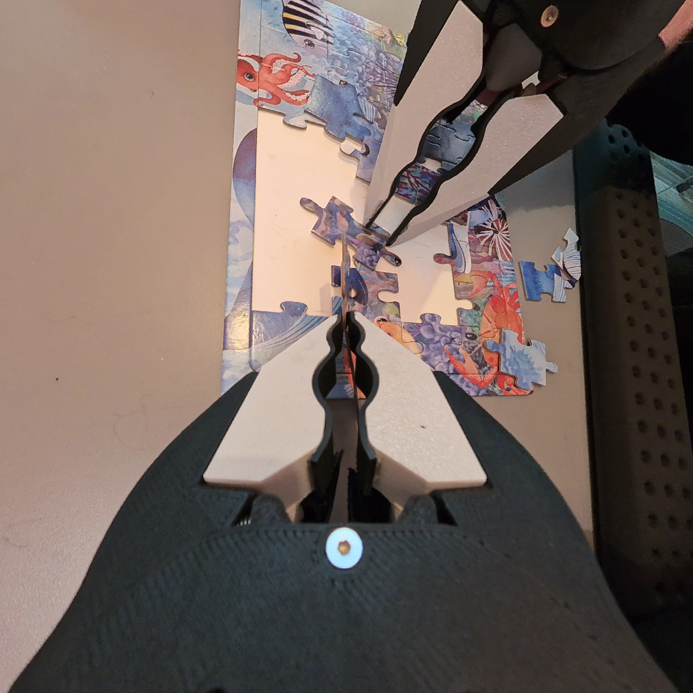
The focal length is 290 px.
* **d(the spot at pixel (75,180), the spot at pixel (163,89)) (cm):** 7.6
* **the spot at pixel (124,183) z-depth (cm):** 15.2
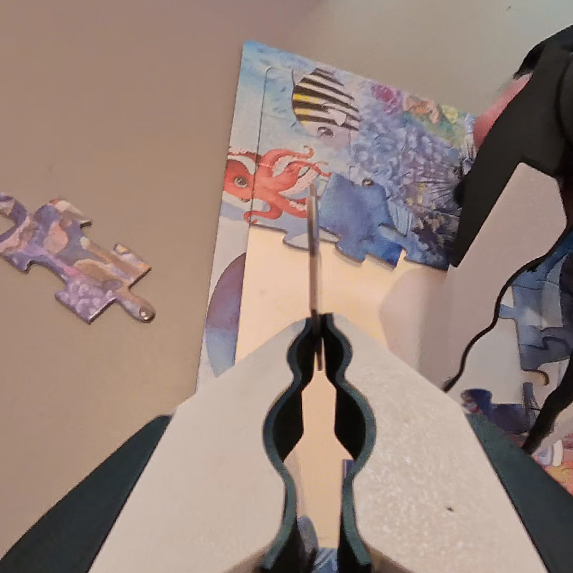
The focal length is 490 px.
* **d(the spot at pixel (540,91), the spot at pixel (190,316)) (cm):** 14.6
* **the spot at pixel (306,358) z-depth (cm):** 12.0
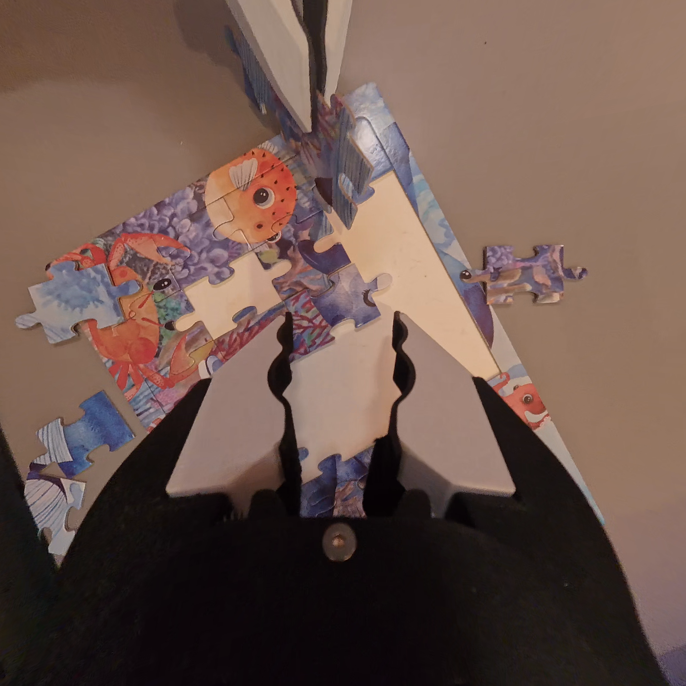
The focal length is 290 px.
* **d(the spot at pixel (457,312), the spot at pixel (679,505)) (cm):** 18.7
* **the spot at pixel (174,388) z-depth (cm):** 17.1
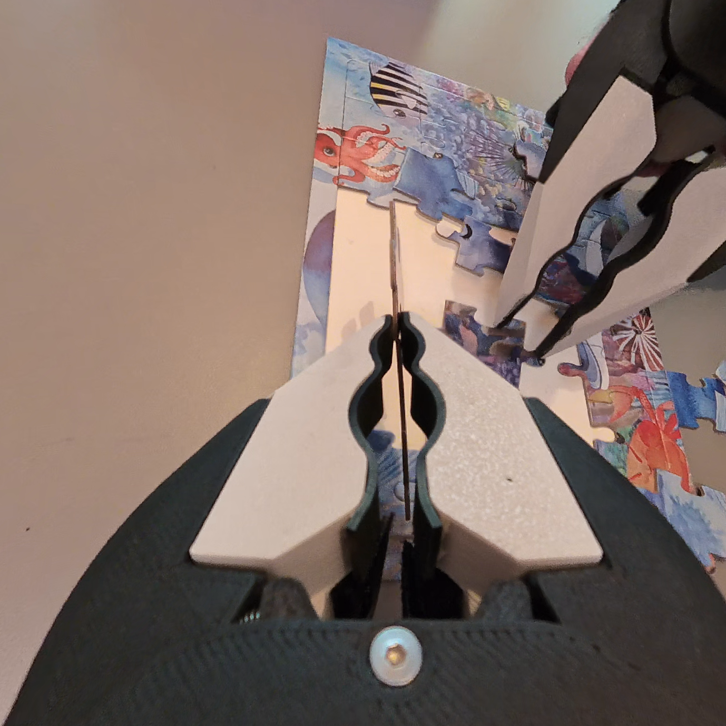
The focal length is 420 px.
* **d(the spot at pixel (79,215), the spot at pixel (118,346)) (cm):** 6.1
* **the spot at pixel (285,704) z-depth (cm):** 4.6
